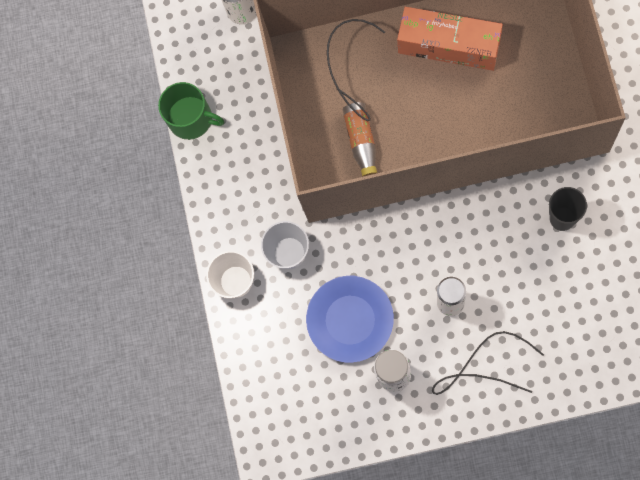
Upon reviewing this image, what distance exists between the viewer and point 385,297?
96.88 inches

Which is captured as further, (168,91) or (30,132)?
(30,132)

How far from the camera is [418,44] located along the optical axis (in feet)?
8.220

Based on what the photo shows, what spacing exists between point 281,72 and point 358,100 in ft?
0.548

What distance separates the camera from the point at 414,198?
2.517m

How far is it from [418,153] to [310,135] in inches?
8.55

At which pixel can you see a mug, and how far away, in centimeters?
(186, 111), 259.3 centimeters

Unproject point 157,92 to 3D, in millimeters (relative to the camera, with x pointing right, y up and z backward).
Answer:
(-420, 382, -3339)

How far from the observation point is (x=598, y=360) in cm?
241.9

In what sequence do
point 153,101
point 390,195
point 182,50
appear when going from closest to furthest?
point 390,195
point 182,50
point 153,101

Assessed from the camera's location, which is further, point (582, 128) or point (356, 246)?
point (356, 246)

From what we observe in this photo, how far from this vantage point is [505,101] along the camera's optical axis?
2540mm

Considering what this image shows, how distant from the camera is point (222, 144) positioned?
2.576 metres

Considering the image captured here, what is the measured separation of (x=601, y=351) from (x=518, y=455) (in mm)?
710

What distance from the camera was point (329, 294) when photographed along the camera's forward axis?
2.480m

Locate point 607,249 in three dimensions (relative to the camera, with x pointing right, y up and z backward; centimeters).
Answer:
(54.9, -1.8, -246.2)

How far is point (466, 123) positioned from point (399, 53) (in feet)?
0.648

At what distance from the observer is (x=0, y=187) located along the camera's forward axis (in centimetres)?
332.2
